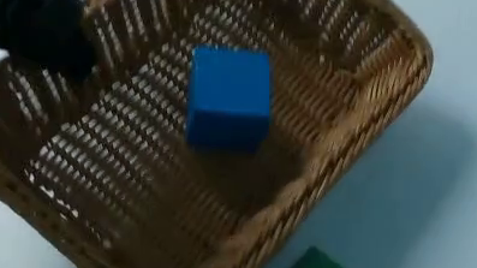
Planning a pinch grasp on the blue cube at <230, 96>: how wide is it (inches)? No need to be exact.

2 in

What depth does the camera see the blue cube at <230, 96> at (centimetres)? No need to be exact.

50 cm

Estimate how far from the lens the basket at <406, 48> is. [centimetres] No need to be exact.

52 cm

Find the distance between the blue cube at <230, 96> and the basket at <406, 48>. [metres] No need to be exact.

0.13 m

